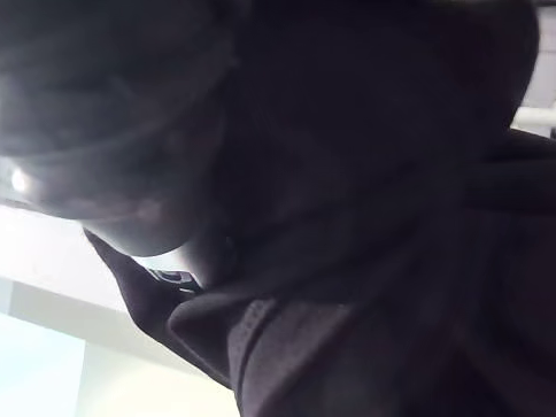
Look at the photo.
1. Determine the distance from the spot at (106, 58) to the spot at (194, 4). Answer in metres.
0.016 metres
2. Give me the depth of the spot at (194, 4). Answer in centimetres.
5.3 centimetres
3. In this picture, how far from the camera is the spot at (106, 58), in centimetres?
5.0 centimetres
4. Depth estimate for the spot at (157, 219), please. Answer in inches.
3.0 inches
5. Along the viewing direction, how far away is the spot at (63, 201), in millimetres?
68 millimetres
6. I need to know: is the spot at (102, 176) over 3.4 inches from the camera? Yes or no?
no
